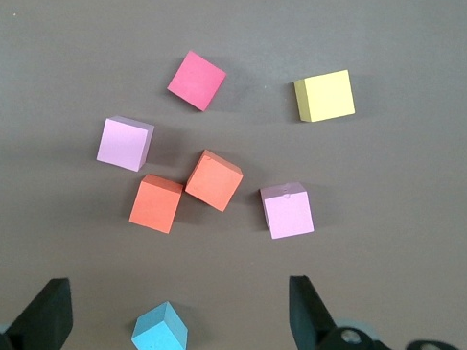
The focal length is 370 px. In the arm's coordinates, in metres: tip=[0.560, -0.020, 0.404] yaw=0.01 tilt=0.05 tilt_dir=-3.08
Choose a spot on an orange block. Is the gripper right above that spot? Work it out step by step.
Orange block: pixel (215, 178)
Spot straight below the gripper: (208, 159)
Error right in the picture ≈ 0.009 m
Error up in the picture ≈ -0.027 m
Picture right, in the arm's axes = (cos(yaw), sin(yaw)) = (cos(0.01), sin(0.01)) = (1.000, 0.010)
Picture up, in the arm's axes = (-sin(yaw), cos(yaw)) = (-0.010, 1.000)
Move = error right × picture right + error up × picture up = 0.009 × (1.000, 0.010) + (-0.027) × (-0.010, 1.000) = (0.009, -0.027) m
New position = tip + move = (0.560, -0.020) + (0.009, -0.027) = (0.569, -0.047) m
Distance to move = √(0.009² + (-0.027)²) = 0.028 m
Lined up (within 0.02 m)? 0.028 ≥ 0.02, so no
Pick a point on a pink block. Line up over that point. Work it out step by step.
Pink block: pixel (198, 80)
Spot straight below the gripper: (208, 159)
Error right in the picture ≈ -0.013 m
Error up in the picture ≈ 0.107 m
Picture right, in the arm's axes = (cos(yaw), sin(yaw)) = (cos(0.01), sin(0.01)) = (1.000, 0.010)
Picture up, in the arm's axes = (-sin(yaw), cos(yaw)) = (-0.010, 1.000)
Move = error right × picture right + error up × picture up = -0.013 × (1.000, 0.010) + 0.107 × (-0.010, 1.000) = (-0.014, 0.107) m
New position = tip + move = (0.560, -0.020) + (-0.014, 0.107) = (0.546, 0.087) m
Distance to move = √((-0.014)² + 0.107²) = 0.108 m
Lined up before the move (within 0.02 m)? 0.108 ≥ 0.02, so no
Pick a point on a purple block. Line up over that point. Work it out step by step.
Purple block: pixel (285, 201)
Spot straight below the gripper: (208, 159)
Error right in the picture ≈ 0.105 m
Error up in the picture ≈ -0.061 m
Picture right, in the arm's axes = (cos(yaw), sin(yaw)) = (cos(0.01), sin(0.01)) = (1.000, 0.010)
Picture up, in the arm's axes = (-sin(yaw), cos(yaw)) = (-0.010, 1.000)
Move = error right × picture right + error up × picture up = 0.105 × (1.000, 0.010) + (-0.061) × (-0.010, 1.000) = (0.106, -0.060) m
New position = tip + move = (0.560, -0.020) + (0.106, -0.060) = (0.666, -0.080) m
Distance to move = √(0.106² + (-0.060)²) = 0.122 m
Lined up before the move (within 0.02 m)? 0.122 ≥ 0.02, so no
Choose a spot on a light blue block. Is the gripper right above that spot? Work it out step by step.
Light blue block: pixel (159, 334)
Spot straight below the gripper: (208, 159)
Error right in the picture ≈ -0.076 m
Error up in the picture ≈ -0.261 m
Picture right, in the arm's axes = (cos(yaw), sin(yaw)) = (cos(0.01), sin(0.01)) = (1.000, 0.010)
Picture up, in the arm's axes = (-sin(yaw), cos(yaw)) = (-0.010, 1.000)
Move = error right × picture right + error up × picture up = -0.076 × (1.000, 0.010) + (-0.261) × (-0.010, 1.000) = (-0.073, -0.262) m
New position = tip + move = (0.560, -0.020) + (-0.073, -0.262) = (0.487, -0.282) m
Distance to move = √((-0.073)² + (-0.262)²) = 0.272 m
Lined up (within 0.02 m)? 0.272 ≥ 0.02, so no
